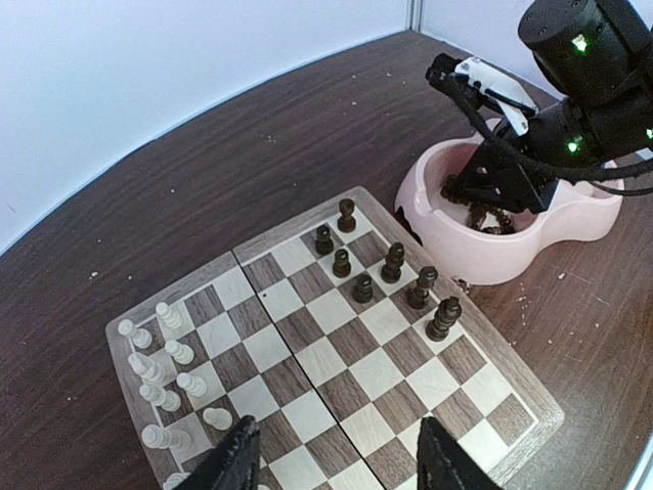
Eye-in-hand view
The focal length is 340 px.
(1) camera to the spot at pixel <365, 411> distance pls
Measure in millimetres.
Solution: 221 mm
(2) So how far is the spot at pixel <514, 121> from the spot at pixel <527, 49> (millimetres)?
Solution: 503 mm
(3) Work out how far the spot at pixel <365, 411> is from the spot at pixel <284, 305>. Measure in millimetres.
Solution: 105 mm
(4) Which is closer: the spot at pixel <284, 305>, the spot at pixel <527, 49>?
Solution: the spot at pixel <284, 305>
